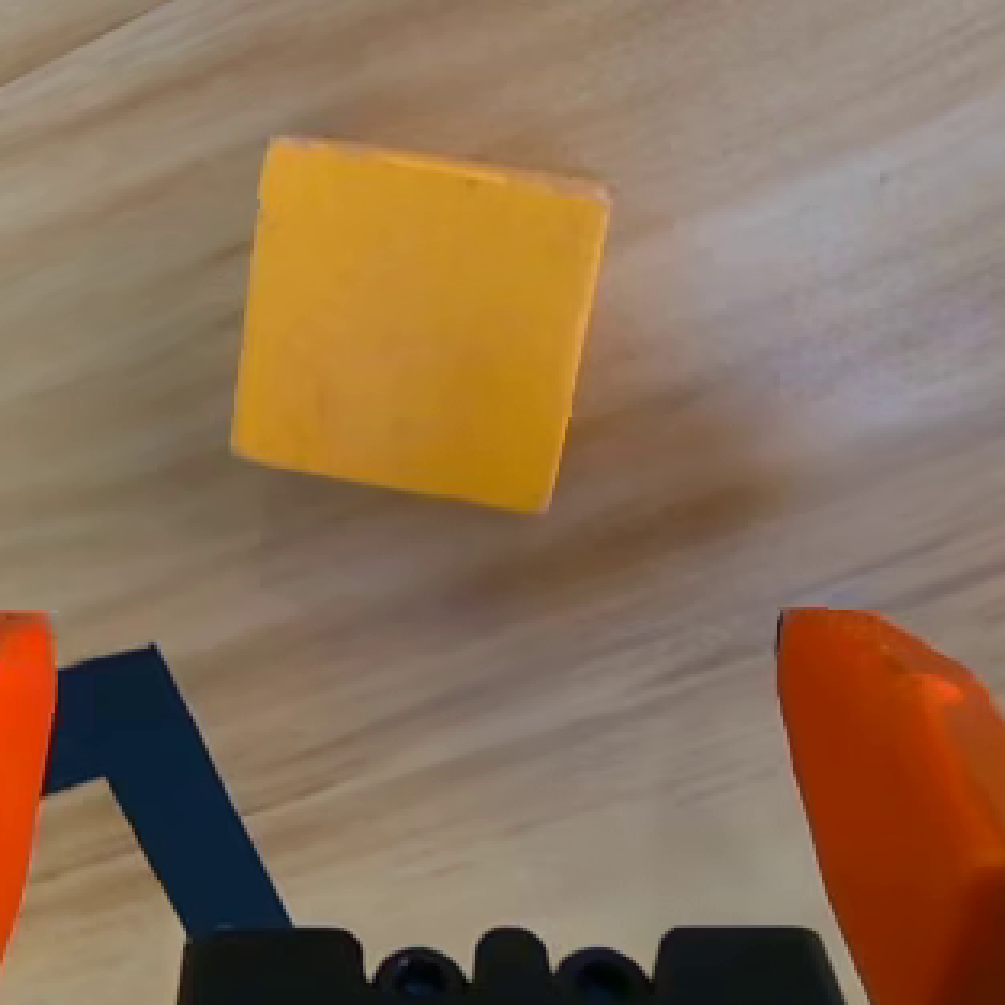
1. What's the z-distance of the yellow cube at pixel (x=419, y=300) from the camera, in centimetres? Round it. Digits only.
15
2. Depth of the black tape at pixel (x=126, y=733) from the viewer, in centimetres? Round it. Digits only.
22
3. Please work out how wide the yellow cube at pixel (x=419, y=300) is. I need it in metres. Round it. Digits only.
0.04
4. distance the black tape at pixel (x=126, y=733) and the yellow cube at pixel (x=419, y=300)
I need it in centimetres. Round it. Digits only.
10
